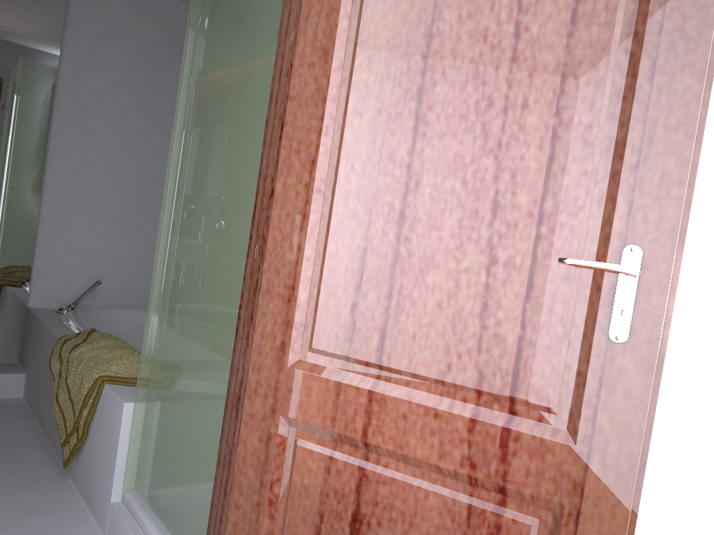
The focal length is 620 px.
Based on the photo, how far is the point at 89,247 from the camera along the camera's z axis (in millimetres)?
3532

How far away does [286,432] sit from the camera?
1.13 m

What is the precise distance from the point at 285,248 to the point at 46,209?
2.74 m

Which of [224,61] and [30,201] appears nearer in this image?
[224,61]

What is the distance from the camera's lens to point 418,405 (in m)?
1.01

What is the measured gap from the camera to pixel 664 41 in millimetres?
857

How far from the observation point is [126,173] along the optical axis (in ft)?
11.8

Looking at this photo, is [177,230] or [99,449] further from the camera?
[99,449]

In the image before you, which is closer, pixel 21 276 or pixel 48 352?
pixel 48 352

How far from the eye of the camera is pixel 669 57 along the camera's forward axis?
85 centimetres

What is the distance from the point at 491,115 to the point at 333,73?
0.31 m

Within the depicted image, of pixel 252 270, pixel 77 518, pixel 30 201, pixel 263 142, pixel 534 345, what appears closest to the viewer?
pixel 534 345

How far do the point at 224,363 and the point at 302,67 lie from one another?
795 millimetres

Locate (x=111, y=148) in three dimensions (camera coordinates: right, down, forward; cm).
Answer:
(-140, -68, 354)

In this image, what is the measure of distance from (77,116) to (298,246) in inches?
111

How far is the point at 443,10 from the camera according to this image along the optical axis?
101 cm

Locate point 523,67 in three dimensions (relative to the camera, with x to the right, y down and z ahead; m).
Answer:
(0.26, -0.31, 0.95)

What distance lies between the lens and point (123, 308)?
3573mm

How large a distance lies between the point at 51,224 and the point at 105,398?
1654 millimetres

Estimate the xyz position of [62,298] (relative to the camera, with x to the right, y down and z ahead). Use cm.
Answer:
(-166, 17, 348)

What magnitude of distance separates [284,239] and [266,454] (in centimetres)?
40

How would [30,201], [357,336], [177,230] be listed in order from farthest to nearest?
[30,201] → [177,230] → [357,336]

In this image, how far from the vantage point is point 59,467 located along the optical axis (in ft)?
8.11
